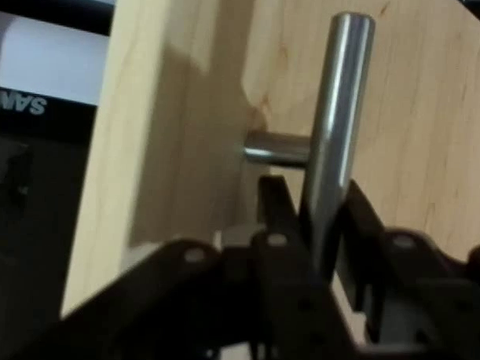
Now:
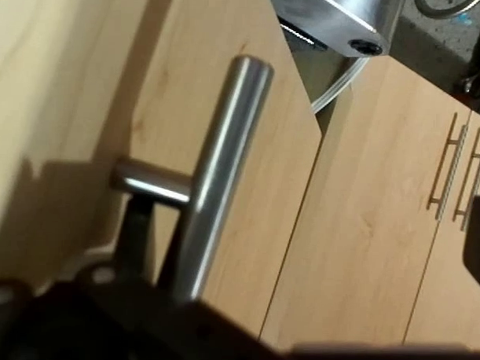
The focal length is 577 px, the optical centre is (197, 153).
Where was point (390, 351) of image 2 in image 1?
on the gripper
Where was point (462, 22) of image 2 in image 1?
out of view
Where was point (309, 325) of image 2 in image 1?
out of view
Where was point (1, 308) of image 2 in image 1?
on the gripper
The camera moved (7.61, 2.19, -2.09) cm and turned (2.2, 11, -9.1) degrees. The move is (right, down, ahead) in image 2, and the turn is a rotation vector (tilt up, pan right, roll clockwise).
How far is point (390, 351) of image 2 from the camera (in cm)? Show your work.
Same point in image 1: it moves with the camera, so can't triangulate
Estimated depth ≈ 9.7 cm
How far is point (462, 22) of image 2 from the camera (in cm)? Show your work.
Same point in image 1: out of view, so can't triangulate
Estimated depth ≈ 191.6 cm
